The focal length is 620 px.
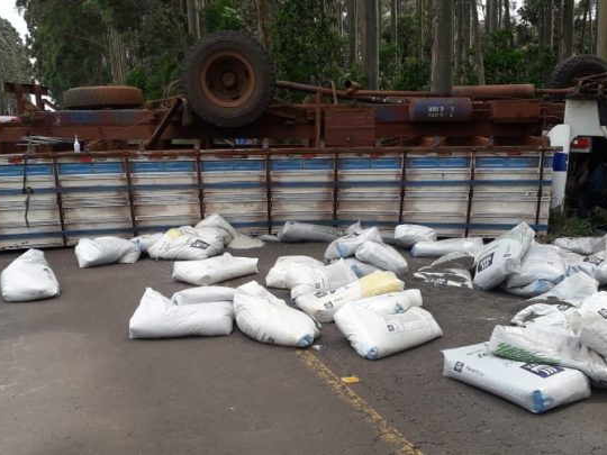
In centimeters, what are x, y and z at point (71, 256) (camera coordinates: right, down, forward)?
(-268, 34, 715)

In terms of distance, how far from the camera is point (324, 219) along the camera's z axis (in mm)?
7687

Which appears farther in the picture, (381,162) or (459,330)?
(381,162)

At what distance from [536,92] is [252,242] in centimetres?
426

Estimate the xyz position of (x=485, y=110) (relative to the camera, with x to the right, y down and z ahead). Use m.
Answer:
(2.35, -1.51, 8.00)

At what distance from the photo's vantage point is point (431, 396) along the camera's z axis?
11.6ft

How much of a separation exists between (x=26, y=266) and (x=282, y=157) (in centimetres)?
315

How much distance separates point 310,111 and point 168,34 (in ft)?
69.8

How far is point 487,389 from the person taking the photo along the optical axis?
3486 mm

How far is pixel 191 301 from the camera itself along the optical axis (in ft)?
16.4

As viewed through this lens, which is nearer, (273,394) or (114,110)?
(273,394)

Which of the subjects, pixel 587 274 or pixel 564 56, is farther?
pixel 564 56

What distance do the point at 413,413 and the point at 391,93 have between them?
5.45 metres

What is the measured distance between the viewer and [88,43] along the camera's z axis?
41.9 metres

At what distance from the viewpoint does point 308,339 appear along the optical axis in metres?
4.26

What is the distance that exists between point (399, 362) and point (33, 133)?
19.7 ft

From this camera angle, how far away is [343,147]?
25.4 ft

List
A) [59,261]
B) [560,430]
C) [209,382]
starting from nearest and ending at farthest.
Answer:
[560,430] → [209,382] → [59,261]

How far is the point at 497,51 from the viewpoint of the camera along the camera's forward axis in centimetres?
2008

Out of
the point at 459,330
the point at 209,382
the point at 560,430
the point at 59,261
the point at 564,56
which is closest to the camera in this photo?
the point at 560,430

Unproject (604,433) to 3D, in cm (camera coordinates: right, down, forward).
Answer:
(150, 103, 308)

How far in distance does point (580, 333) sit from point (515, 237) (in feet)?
7.33

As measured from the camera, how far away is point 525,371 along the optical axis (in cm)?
342
